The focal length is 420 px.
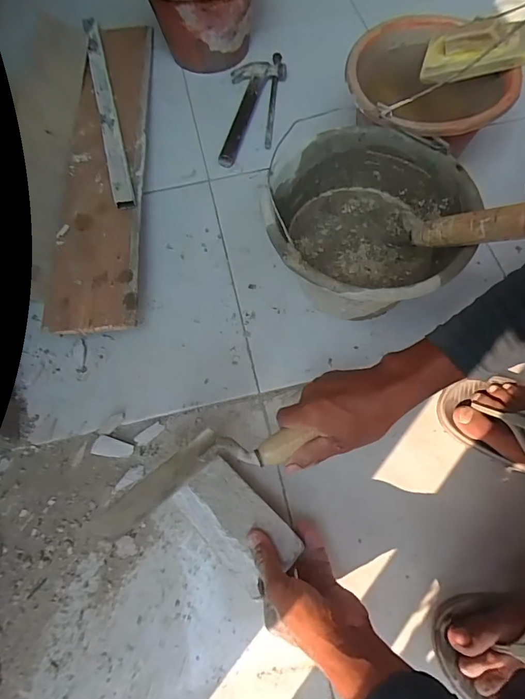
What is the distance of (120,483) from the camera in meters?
0.524

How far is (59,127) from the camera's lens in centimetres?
74.9

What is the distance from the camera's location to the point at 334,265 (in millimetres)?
551

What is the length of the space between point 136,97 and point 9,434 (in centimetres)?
64.0

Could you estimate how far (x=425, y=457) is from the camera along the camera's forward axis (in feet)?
1.735

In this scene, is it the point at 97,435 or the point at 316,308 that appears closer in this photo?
the point at 97,435

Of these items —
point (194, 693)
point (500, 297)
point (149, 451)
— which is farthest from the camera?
point (149, 451)

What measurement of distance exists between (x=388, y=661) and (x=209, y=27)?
3.185 feet

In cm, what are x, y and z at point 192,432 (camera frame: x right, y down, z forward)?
(-9.2, 11.1, 55.3)

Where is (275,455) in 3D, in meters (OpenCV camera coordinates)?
(0.013, 0.108, 0.423)

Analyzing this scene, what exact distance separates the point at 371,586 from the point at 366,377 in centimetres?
24.5

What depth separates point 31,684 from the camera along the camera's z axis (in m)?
0.444

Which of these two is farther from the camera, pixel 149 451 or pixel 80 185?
pixel 80 185

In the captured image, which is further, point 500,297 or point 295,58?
point 295,58

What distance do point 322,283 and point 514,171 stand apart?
0.613 meters

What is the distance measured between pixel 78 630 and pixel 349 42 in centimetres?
134.7

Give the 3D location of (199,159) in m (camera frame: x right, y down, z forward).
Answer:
(-0.113, -0.341, 0.744)

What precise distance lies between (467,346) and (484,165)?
23.71 inches

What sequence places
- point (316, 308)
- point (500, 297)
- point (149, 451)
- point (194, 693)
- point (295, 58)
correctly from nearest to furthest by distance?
point (500, 297) → point (194, 693) → point (149, 451) → point (316, 308) → point (295, 58)

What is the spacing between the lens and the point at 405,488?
20.26 inches

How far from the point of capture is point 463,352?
0.376 metres

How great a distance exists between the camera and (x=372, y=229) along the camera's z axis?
1.892ft

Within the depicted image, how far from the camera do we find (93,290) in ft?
1.917
